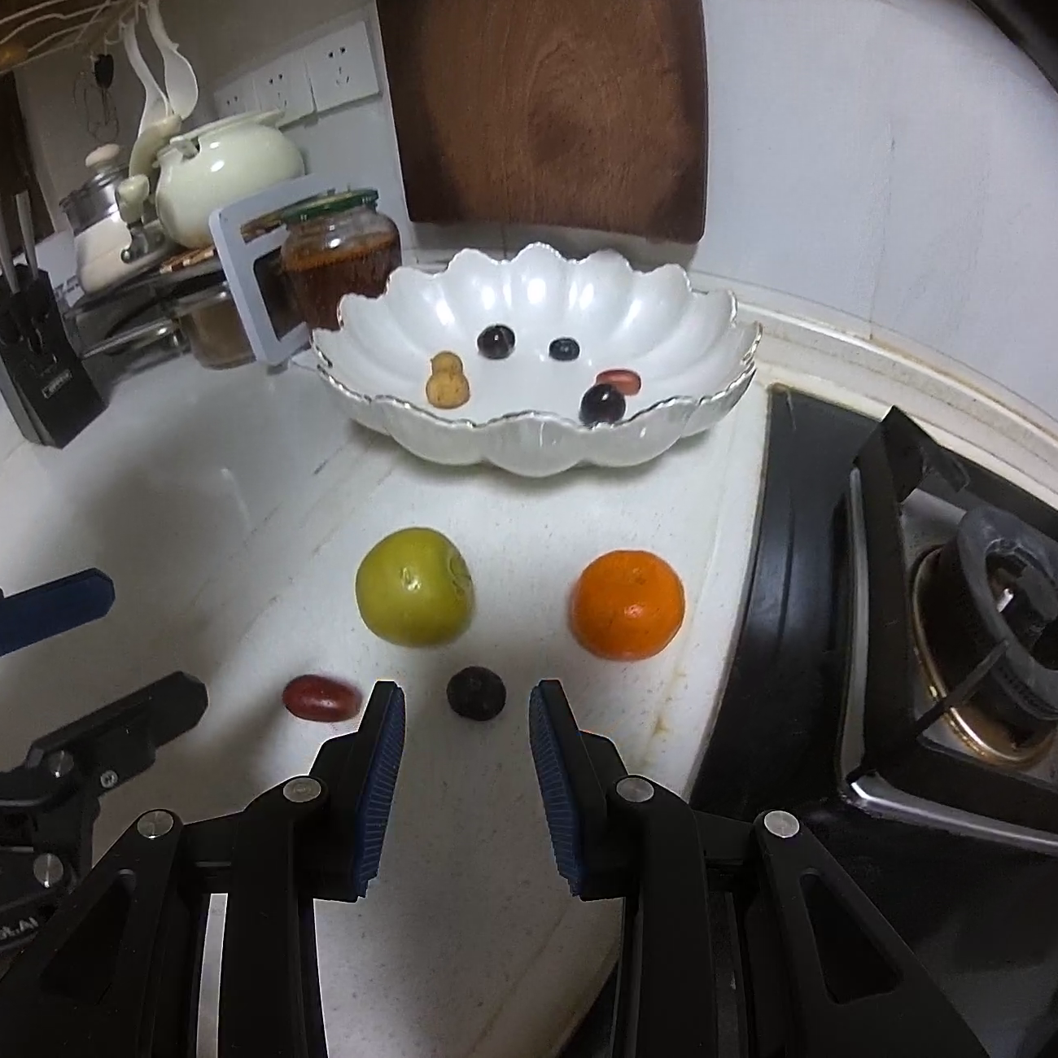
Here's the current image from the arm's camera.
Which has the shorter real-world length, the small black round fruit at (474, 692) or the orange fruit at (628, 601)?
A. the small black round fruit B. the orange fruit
A

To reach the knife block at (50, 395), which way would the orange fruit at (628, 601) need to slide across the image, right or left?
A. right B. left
B

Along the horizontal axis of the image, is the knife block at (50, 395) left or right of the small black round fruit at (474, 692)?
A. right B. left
B

